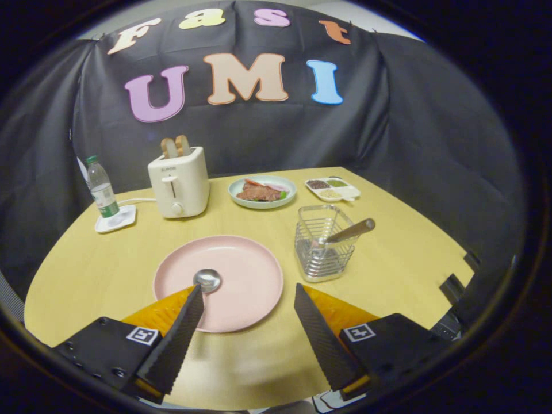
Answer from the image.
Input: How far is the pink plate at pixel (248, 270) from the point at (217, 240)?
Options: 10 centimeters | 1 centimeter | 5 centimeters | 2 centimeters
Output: 10 centimeters
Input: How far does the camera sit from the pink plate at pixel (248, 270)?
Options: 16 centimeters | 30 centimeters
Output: 30 centimeters
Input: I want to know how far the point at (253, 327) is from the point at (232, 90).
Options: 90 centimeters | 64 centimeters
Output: 90 centimeters
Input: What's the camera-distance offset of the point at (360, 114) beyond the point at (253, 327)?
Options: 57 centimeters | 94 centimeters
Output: 57 centimeters
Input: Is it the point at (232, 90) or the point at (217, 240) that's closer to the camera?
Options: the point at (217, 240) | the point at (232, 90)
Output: the point at (217, 240)
